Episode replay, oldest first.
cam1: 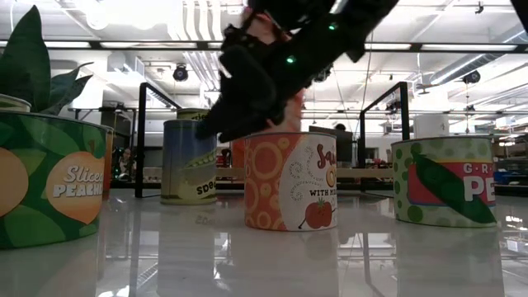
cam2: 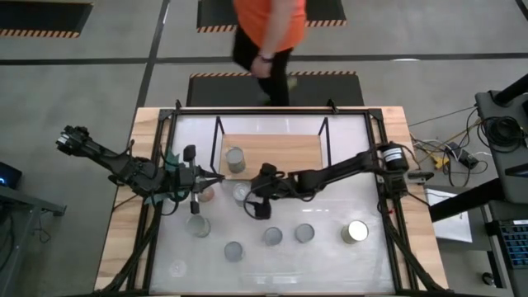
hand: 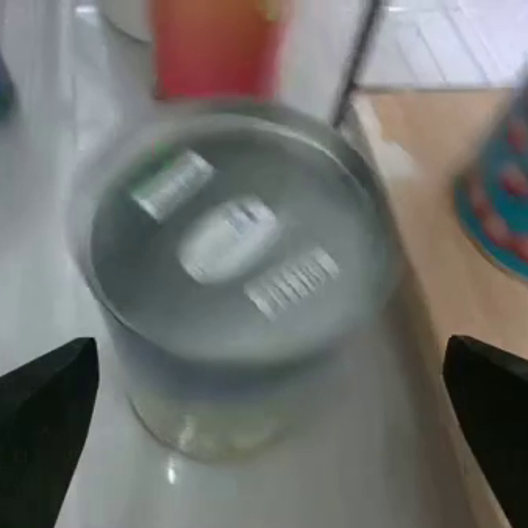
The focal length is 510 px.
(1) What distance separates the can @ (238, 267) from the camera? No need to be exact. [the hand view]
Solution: 11 cm
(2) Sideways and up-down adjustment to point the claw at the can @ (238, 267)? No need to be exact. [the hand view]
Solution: 1 cm to the left, 2 cm up
